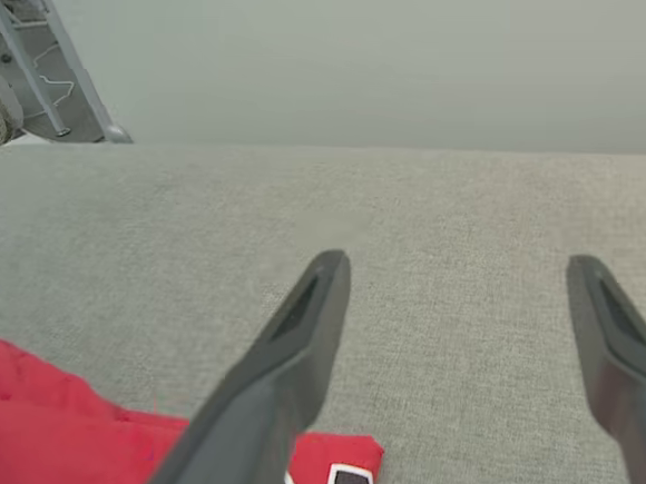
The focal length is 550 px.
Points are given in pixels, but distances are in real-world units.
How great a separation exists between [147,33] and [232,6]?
14.1cm

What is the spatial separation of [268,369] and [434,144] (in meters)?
0.57

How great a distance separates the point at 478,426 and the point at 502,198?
6.55 inches

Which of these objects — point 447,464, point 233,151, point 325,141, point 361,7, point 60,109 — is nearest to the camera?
point 447,464

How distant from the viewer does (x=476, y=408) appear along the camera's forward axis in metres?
0.23

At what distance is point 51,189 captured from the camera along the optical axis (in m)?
0.48

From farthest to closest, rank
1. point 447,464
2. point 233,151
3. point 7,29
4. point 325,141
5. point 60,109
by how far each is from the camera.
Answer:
point 60,109 > point 7,29 > point 325,141 > point 233,151 > point 447,464

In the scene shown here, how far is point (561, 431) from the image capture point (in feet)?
0.70

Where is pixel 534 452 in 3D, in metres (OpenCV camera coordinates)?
(0.083, 0.085, 0.210)

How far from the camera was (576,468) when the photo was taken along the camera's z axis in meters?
0.20

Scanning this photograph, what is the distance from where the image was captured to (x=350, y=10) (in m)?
0.57

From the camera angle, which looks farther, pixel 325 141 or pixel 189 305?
pixel 325 141

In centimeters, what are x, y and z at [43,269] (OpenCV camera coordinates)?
(-17.3, 1.7, 38.6)

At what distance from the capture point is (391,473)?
219mm

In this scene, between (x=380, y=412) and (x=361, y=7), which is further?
(x=361, y=7)

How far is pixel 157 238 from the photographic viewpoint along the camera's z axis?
0.38m

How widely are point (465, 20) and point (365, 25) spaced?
0.355ft

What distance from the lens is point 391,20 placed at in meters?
0.55

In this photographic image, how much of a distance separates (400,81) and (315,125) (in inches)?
5.39

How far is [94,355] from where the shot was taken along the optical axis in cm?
31.3

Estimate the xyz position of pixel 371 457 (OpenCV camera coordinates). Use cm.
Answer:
(2.0, 8.6, 22.1)

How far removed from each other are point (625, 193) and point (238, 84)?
50.8 centimetres

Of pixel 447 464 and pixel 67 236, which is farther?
pixel 67 236
